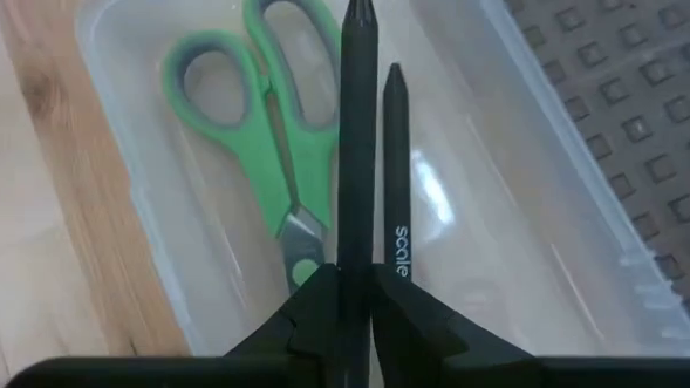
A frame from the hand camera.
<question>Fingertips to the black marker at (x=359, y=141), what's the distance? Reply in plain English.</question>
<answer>Measured from the fingertips, the black marker at (x=359, y=141) is 38 millimetres away.</answer>
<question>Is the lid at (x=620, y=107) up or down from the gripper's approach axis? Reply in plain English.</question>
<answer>For pointing at the lid at (x=620, y=107), the required vertical shift in the gripper's frame is up.</answer>
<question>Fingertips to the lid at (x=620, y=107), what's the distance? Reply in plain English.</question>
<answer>Measured from the fingertips, the lid at (x=620, y=107) is 129 millimetres away.</answer>
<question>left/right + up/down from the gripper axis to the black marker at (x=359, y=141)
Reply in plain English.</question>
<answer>The sideways and vertical offset from the gripper's axis to the black marker at (x=359, y=141) is 1 millimetre right and 38 millimetres up.</answer>
